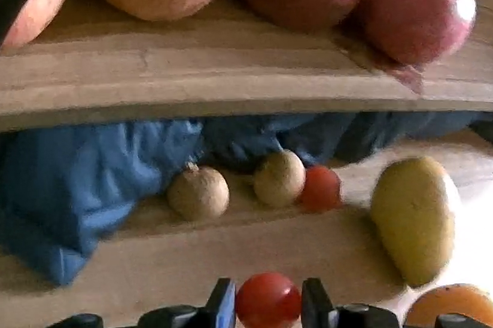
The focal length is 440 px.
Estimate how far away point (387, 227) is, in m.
0.238
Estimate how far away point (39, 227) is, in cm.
17.3
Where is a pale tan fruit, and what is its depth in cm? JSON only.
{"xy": [279, 179], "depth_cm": 23.2}
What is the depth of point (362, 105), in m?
0.224
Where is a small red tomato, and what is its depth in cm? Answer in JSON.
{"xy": [268, 297], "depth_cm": 13.8}
